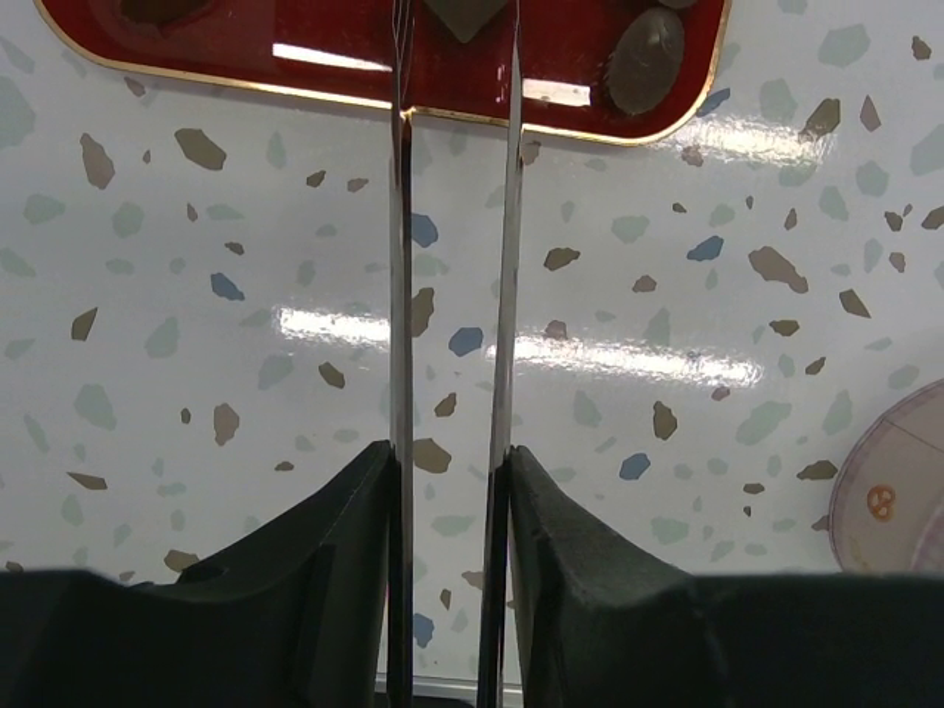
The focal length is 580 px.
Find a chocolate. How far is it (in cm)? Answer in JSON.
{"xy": [651, 47], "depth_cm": 20.1}
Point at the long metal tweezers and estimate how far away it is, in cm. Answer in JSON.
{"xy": [401, 202], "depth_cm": 23.4}
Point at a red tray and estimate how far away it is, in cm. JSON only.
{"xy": [326, 50], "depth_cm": 21.6}
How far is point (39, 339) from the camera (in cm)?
24.8
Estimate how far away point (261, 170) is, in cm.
23.0
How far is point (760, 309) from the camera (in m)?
0.25
